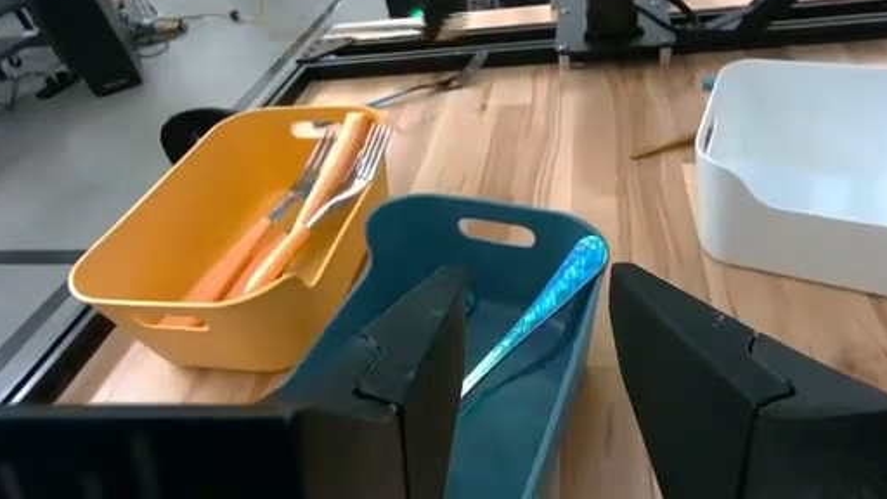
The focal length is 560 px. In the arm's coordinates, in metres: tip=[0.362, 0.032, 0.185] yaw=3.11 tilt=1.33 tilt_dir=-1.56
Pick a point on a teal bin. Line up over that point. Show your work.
Teal bin: pixel (456, 248)
Where the gripper would land: below the picture
Gap right in the picture: about -0.055 m
Gap up in the picture: about 0.187 m
Picture right, in the arm's axes = (cos(yaw), sin(yaw)) = (cos(3.11), sin(3.11)) = (-1.000, 0.032)
Picture up, in the arm's axes = (-sin(yaw), cos(yaw)) = (-0.032, -1.000)
Move = gap right * picture right + gap up * picture up = -0.055 * (-1.000, 0.032) + 0.187 * (-0.032, -1.000) = (0.049, -0.189) m
New position = tip + move = (0.362, 0.032) + (0.049, -0.189) = (0.411, -0.157) m
Distance to move = sqrt(0.049^2 + (-0.189)^2) = 0.195 m
Lined up already (within 0.02 m)? 0.195 >= 0.02, so no
